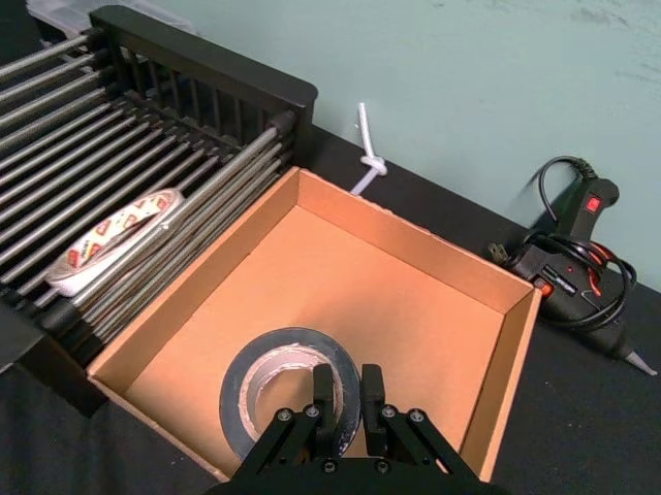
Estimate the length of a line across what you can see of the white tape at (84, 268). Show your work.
Real size: about 9.2 cm
Opposite edges: (54, 286), (169, 189)
Size in pixels = sqrt((169 - 54)^2 + (286 - 189)^2) = 150 px
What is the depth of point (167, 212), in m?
0.236
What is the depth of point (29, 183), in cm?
31.6
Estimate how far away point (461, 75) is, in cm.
31.8
